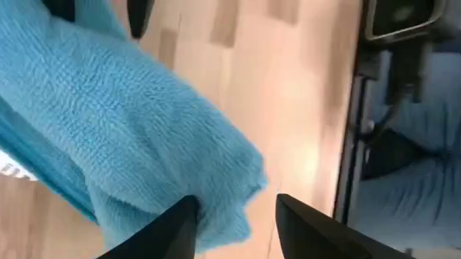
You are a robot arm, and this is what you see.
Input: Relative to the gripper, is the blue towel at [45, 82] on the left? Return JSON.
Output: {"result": true}
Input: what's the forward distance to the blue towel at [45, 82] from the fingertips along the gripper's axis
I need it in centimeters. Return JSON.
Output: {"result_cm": 1.8}
